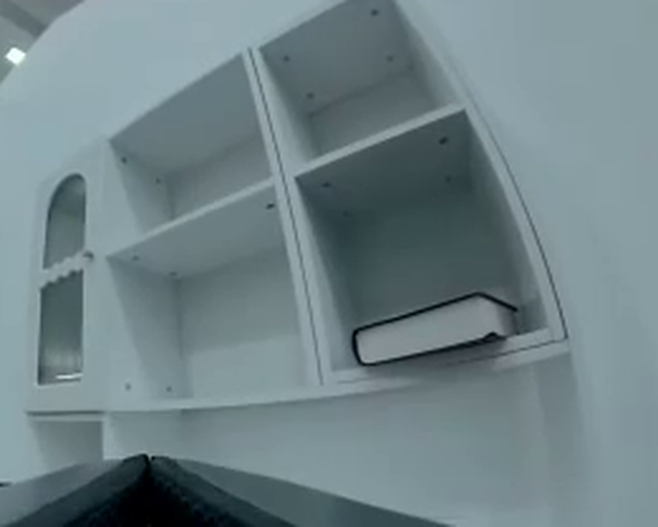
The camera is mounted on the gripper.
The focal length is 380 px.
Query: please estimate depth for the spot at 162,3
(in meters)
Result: 1.296 m
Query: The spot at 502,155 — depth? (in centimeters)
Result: 50.0 cm
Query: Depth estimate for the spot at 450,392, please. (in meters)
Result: 0.669 m
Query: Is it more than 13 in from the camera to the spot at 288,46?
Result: yes
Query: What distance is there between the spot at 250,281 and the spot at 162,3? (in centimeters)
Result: 128.1 cm
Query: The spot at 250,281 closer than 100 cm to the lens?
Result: yes
